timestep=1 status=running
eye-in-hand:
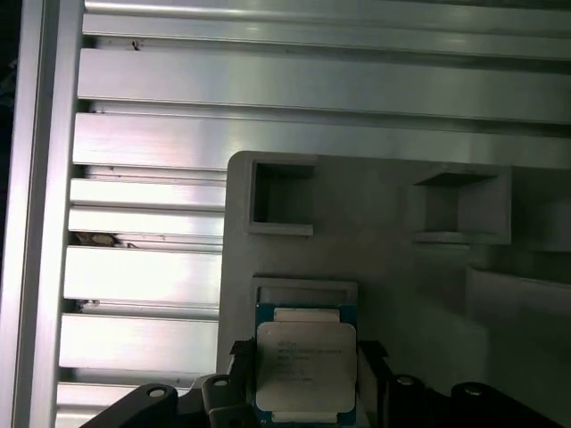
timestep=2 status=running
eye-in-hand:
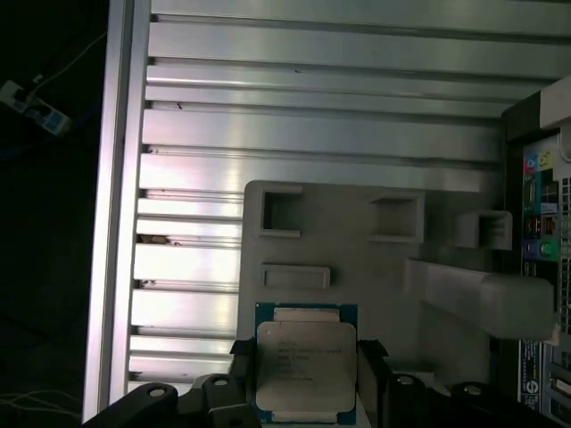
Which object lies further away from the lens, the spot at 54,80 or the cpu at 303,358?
the spot at 54,80
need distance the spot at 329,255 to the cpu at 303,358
6.4 inches
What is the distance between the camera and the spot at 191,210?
12.2 inches
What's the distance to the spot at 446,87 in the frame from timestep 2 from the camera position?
12.5 inches
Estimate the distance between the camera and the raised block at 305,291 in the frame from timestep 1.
7.5 inches
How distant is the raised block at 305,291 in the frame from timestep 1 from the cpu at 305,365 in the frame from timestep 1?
2.0 inches
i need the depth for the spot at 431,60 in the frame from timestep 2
12.5 inches
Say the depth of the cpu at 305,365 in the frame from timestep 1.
5.7 inches
